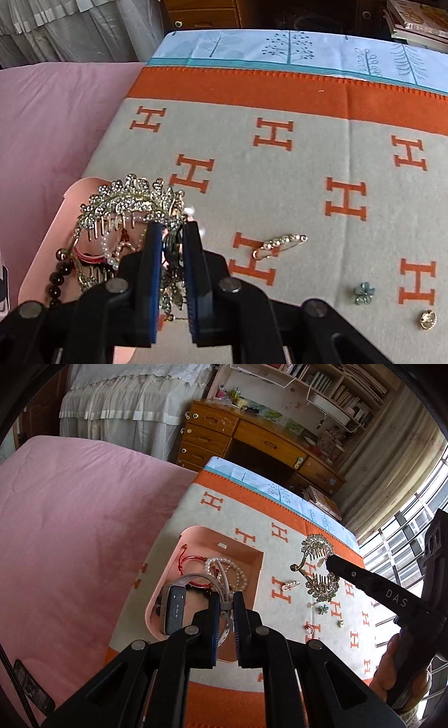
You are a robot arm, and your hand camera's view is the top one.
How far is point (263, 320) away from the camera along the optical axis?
0.067m

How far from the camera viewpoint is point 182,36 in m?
0.483

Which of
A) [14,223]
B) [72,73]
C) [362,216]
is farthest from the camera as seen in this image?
[72,73]

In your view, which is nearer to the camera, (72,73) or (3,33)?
(72,73)

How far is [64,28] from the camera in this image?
1.151 metres

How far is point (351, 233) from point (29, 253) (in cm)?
53.0

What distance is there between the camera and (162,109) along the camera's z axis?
38.2cm

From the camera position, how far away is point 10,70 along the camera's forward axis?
33.10 inches

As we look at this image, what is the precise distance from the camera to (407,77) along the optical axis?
34.7 cm

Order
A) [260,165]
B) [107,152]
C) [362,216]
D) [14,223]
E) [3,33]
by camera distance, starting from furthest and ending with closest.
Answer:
[3,33] > [14,223] > [107,152] > [260,165] > [362,216]

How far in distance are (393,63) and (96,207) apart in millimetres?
461

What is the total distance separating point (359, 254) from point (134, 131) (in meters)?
0.317

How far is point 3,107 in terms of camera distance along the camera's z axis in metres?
0.712

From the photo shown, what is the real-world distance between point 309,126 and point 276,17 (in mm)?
1132

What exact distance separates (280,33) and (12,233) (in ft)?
2.165

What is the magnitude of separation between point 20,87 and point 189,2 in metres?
0.786

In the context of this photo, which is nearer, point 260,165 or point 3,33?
point 260,165

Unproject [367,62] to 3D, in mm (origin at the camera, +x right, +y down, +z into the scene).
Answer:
(234, -176, 374)

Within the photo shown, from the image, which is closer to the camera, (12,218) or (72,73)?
(12,218)

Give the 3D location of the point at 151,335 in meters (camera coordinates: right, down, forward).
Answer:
(-0.017, 0.042, 0.067)

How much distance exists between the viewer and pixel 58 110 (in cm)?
63.2

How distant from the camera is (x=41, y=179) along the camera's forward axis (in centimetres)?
52.5

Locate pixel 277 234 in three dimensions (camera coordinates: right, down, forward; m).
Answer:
(0.053, 0.051, 0.273)
